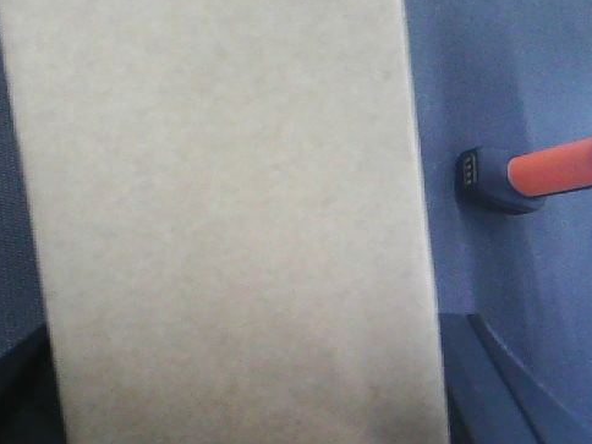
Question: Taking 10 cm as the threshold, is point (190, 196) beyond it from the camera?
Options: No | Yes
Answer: No

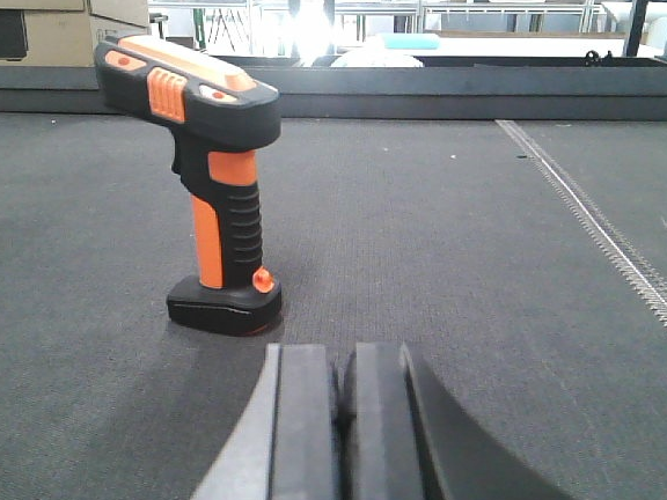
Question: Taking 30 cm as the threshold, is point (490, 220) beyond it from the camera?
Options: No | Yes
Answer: Yes

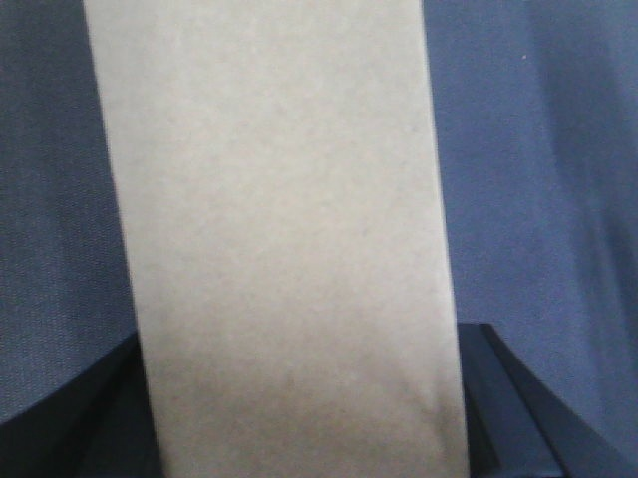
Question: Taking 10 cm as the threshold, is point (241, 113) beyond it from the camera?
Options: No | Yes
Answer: No

